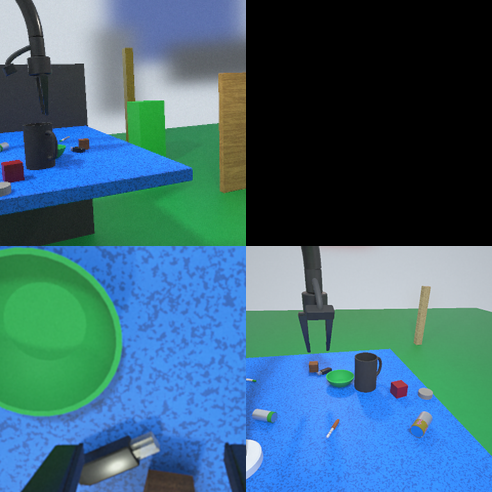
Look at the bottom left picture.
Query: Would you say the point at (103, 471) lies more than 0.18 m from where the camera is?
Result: yes
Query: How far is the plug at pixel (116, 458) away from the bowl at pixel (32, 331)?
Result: 0.09 m
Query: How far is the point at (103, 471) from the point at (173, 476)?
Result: 0.05 m
